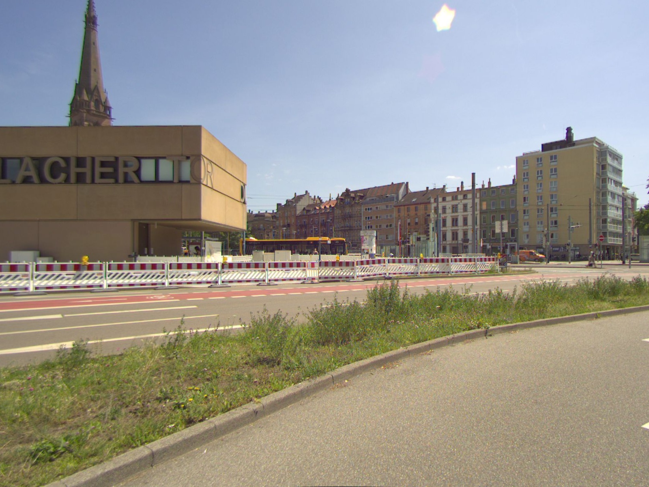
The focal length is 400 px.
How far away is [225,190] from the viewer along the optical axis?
83.2ft

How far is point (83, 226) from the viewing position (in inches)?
830

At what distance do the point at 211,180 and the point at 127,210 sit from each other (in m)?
4.50

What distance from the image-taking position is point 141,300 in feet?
37.8

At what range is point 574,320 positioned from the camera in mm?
7947

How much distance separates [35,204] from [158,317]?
55.6 ft

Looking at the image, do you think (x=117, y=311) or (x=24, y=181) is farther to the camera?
(x=24, y=181)

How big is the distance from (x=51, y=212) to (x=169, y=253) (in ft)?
21.4

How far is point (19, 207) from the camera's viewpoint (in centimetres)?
2124

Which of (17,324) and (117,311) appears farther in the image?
(117,311)

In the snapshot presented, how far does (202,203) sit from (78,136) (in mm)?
6996

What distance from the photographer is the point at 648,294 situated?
11.6 meters

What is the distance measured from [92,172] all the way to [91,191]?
0.96m

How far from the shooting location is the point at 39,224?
21204 millimetres

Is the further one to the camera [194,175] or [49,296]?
[194,175]

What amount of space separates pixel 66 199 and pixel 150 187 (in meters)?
4.36

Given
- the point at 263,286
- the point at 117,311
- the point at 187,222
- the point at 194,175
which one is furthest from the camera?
the point at 187,222

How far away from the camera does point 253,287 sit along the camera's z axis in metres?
15.3

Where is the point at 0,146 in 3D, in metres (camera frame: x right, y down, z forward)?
(-16.64, -4.76, 21.41)

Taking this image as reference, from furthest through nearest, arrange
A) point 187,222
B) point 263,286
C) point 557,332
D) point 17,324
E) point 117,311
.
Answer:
point 187,222 > point 263,286 > point 117,311 > point 17,324 > point 557,332

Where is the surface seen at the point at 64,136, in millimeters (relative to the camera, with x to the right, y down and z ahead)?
(-13291, -5254, 21162)

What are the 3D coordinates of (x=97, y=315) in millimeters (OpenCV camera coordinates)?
(-4983, 1525, 9039)

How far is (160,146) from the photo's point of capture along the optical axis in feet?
68.7
